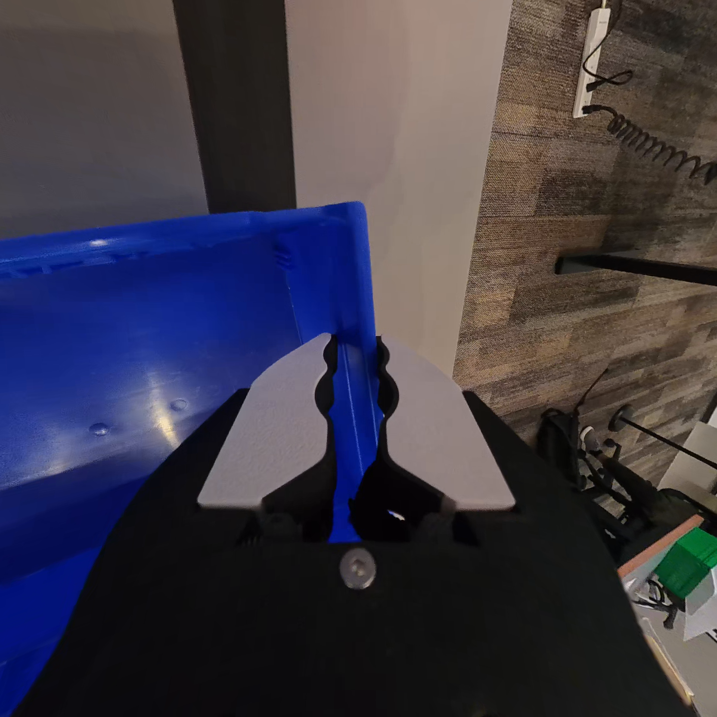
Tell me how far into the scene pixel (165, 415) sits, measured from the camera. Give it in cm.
19.2 centimeters
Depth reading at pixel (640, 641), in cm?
4.5 centimeters
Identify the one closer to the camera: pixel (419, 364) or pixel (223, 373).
pixel (419, 364)
